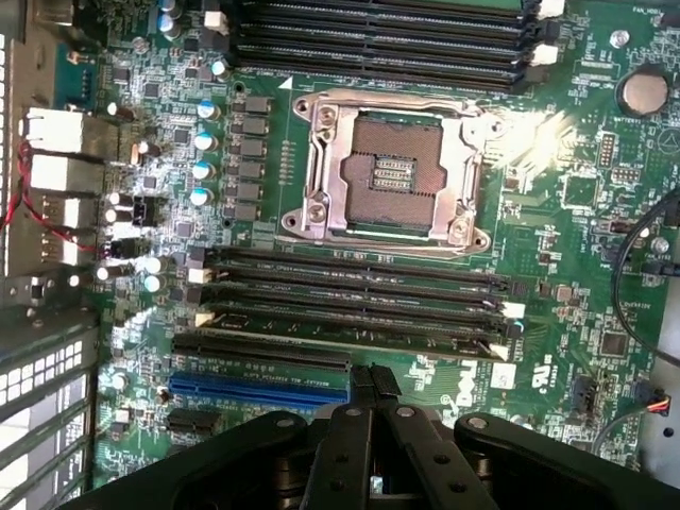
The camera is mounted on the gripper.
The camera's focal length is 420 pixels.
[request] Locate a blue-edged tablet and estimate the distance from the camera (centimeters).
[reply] I don't see a blue-edged tablet.
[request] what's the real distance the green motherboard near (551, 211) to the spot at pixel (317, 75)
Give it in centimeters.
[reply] Approximately 13.2 cm
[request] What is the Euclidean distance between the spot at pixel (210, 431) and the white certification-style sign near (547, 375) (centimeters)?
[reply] Approximately 17.3 cm
